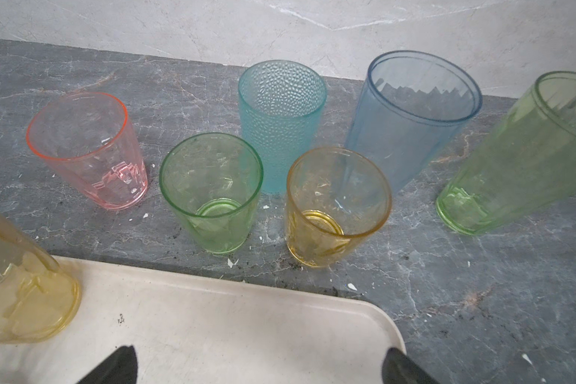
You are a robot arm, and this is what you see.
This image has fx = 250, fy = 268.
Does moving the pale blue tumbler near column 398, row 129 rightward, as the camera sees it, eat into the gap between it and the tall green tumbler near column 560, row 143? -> yes
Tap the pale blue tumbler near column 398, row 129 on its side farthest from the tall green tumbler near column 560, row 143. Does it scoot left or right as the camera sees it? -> right
